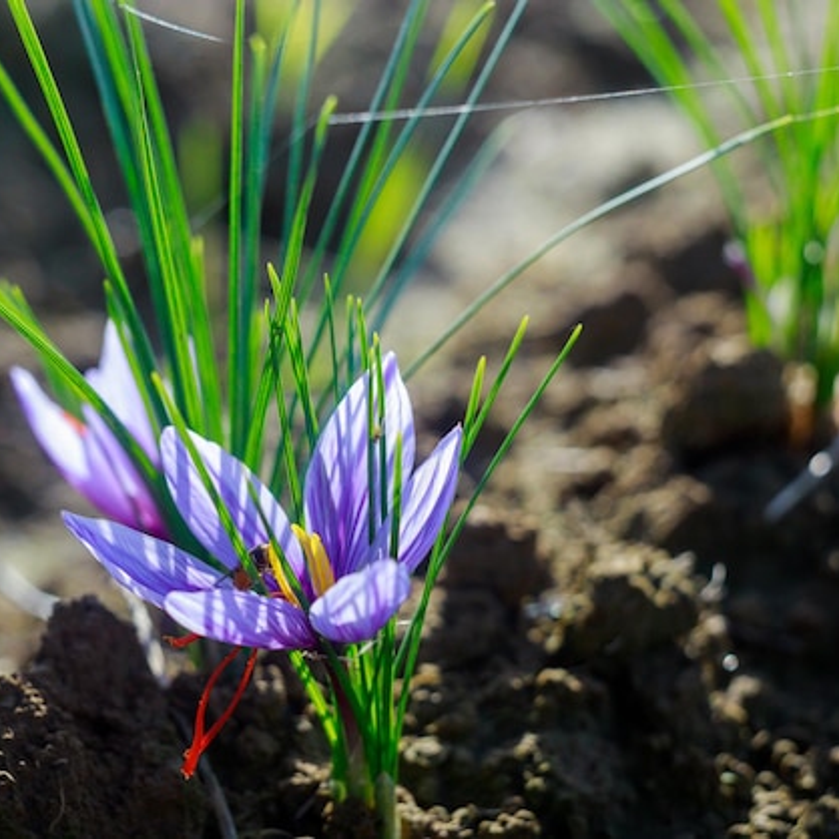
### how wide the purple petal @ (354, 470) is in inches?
roughly 0.6 inches

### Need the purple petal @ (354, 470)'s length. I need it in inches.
Best guess, 1.5 inches.

